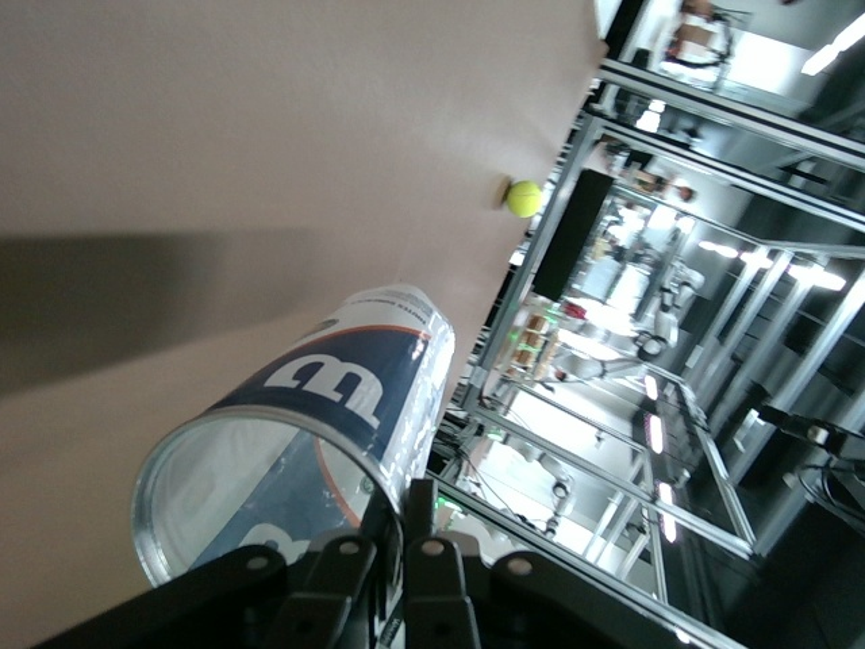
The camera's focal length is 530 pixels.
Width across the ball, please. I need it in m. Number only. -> 0.065
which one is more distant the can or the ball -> ball
